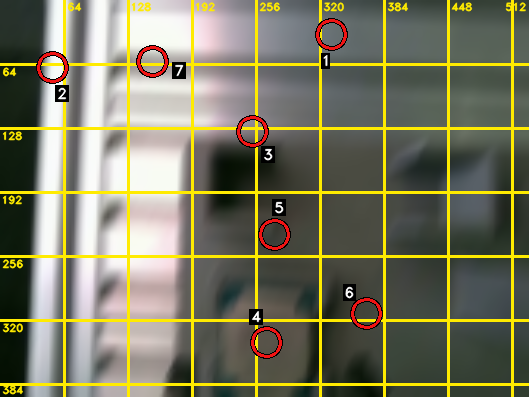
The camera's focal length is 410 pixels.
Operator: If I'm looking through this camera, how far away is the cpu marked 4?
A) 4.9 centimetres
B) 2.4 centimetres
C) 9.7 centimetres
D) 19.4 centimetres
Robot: D
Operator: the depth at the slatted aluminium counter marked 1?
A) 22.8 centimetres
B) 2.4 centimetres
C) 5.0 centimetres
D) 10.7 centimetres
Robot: A
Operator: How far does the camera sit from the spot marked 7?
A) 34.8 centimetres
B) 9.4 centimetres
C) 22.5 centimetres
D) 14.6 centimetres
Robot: C
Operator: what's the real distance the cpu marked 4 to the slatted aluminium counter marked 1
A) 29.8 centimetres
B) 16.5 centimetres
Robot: B
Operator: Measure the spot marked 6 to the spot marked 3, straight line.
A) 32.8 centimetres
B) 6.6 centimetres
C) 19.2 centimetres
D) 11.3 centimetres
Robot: D
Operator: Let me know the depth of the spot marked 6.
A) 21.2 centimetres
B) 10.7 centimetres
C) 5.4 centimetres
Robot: A
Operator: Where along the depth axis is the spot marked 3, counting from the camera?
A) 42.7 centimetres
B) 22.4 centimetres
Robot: B
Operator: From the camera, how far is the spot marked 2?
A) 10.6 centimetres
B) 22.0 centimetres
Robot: B
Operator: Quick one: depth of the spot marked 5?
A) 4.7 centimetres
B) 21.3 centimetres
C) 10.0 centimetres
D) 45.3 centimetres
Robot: B
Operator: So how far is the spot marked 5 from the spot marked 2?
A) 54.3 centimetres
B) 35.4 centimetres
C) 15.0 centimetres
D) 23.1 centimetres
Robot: C
